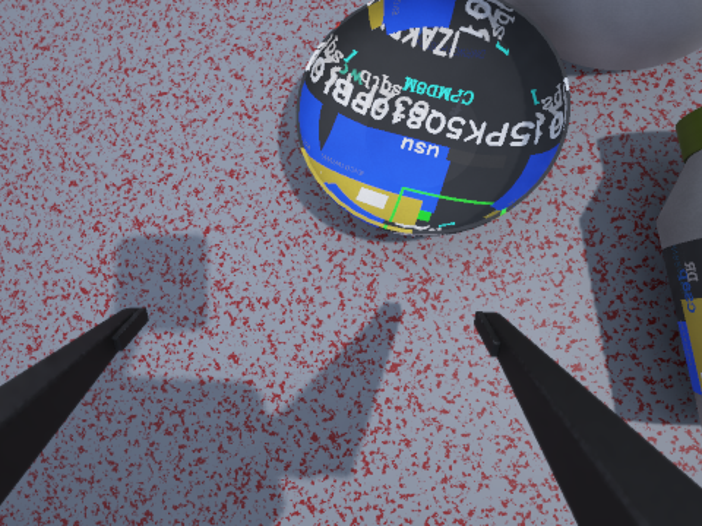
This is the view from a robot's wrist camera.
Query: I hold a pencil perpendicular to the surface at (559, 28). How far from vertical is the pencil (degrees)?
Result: 80
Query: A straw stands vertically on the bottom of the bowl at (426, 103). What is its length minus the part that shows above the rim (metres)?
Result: 0.024
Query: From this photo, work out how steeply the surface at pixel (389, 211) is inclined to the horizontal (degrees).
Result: 33
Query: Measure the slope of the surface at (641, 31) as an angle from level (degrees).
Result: 82
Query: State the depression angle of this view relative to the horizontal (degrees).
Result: 80
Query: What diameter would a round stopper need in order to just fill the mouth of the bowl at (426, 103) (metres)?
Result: 0.095
